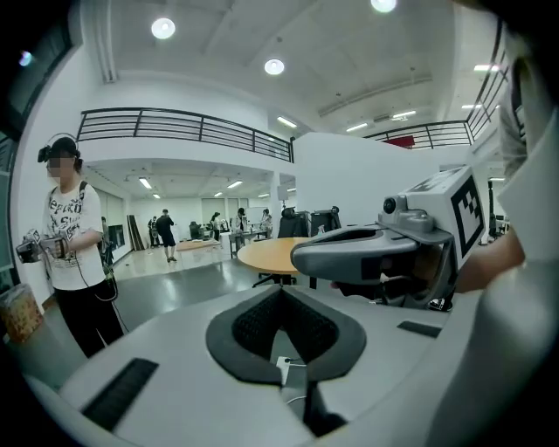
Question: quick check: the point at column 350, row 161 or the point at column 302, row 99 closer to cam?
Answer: the point at column 350, row 161

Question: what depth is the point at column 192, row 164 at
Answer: 2.71 m

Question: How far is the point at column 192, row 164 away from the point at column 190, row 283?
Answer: 2.64 m

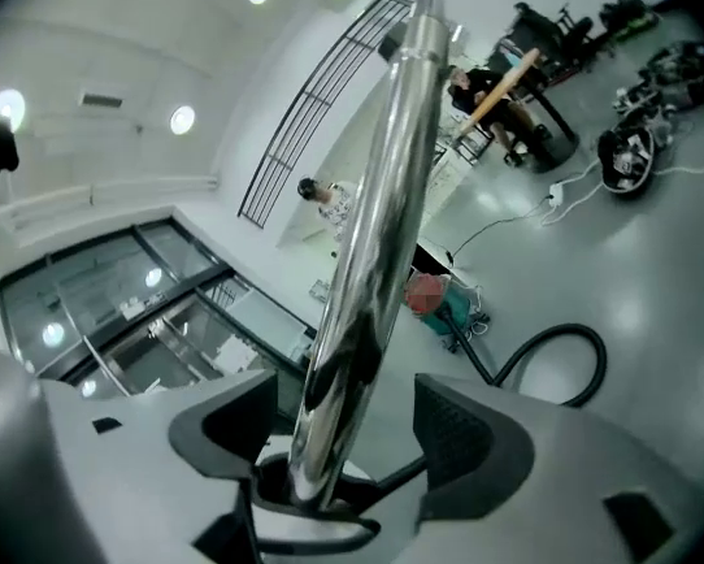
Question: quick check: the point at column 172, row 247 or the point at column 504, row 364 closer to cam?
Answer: the point at column 504, row 364

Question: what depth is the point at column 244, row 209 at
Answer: 4.32 m

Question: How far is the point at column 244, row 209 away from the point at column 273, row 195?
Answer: 0.91 m

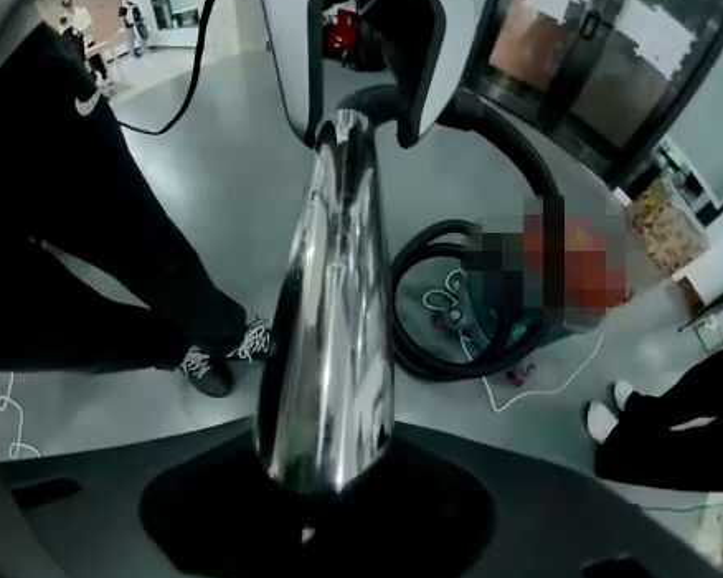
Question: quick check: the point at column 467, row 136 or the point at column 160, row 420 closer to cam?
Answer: the point at column 160, row 420

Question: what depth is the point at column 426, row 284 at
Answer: 0.89 m

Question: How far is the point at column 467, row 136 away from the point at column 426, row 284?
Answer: 1.30 m

